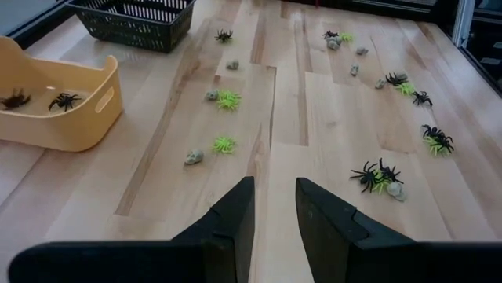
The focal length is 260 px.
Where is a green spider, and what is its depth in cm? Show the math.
Location: (225, 142)
Edges: (214, 143), (234, 146)
Span in the image = sqrt((234 - 214)^2 + (146 - 143)^2) = 20 px
Actual span ≈ 2.2 cm
Depth = focal length * actual span / span in the image = 260 * 2.2 / 20 = 28.6 cm
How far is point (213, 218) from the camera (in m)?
0.068
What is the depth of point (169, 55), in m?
0.385
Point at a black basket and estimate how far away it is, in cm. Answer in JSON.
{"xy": [145, 23], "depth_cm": 34.6}
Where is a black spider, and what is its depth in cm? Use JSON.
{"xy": [65, 99], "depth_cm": 29.1}
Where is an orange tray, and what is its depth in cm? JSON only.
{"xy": [68, 130], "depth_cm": 22.3}
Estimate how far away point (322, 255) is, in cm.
7.7
